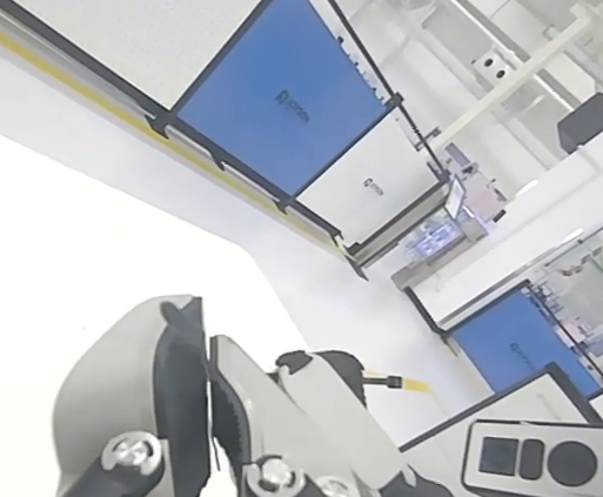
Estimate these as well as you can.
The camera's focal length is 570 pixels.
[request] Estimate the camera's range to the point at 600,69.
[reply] The depth is 4.59 metres.
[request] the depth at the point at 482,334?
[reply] Estimated at 3.93 metres.
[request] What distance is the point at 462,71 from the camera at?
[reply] It's about 4.87 metres away.
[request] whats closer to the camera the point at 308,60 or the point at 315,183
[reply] It looks like the point at 308,60 is nearer.
